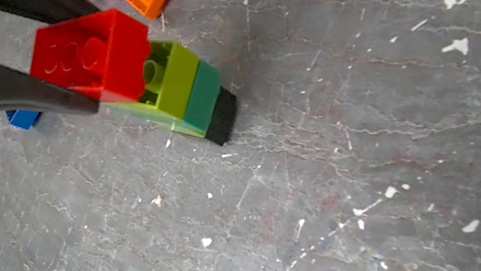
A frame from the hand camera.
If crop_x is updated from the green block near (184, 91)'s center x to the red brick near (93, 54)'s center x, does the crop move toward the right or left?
Left.
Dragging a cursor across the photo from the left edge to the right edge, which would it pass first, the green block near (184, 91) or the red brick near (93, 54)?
The red brick.
